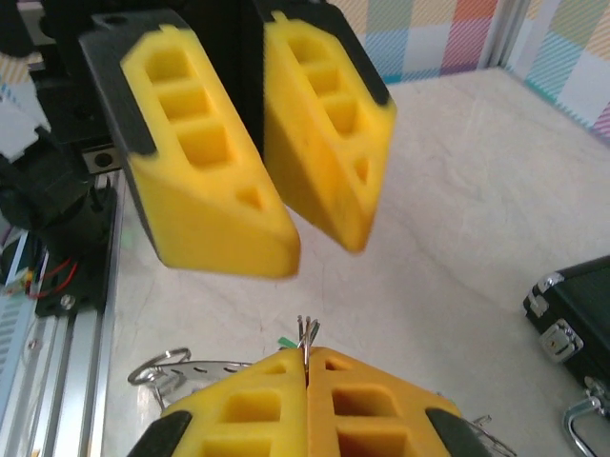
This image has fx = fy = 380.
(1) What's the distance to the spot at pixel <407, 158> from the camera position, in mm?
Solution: I'd say 555 millimeters.
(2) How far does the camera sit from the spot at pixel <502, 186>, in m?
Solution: It's 0.507 meters away.
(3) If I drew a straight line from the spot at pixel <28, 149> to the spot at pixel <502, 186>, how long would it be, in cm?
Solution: Straight line: 55.2 centimeters.
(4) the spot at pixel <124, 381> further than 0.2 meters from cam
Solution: yes
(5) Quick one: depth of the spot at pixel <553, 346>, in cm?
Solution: 33.0 centimeters or so.
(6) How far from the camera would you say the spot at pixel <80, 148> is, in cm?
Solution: It's about 12.5 centimeters away.
